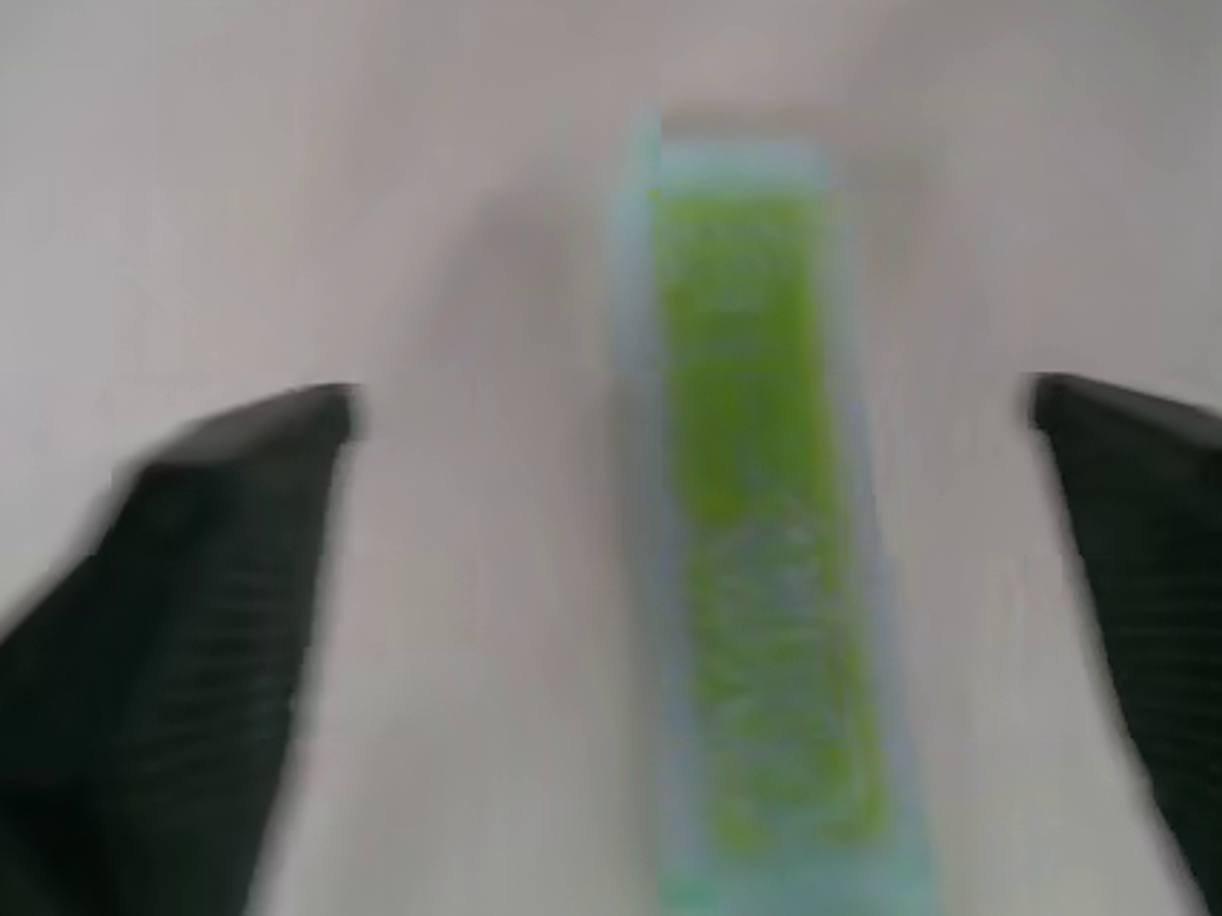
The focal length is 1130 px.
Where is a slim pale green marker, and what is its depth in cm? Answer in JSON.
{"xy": [791, 848], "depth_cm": 11.2}
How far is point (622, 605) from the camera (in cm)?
12.0
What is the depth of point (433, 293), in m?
0.137
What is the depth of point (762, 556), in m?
0.123
